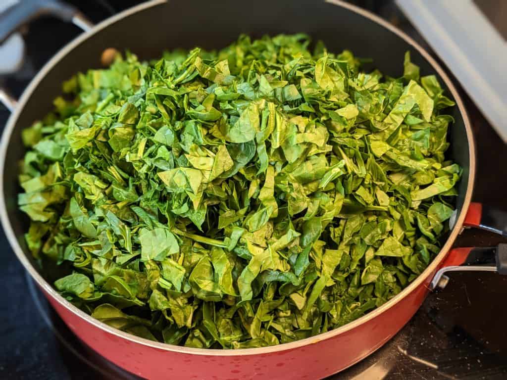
### Of the two, the green leafy vegetable and point (480, 43), which is closest to the camera?
the green leafy vegetable

### Could you estimate how far point (485, 256) is from the camera?
approx. 480 millimetres

### What's the extra depth of point (497, 115) beyond point (160, 257)?
approx. 144 millimetres

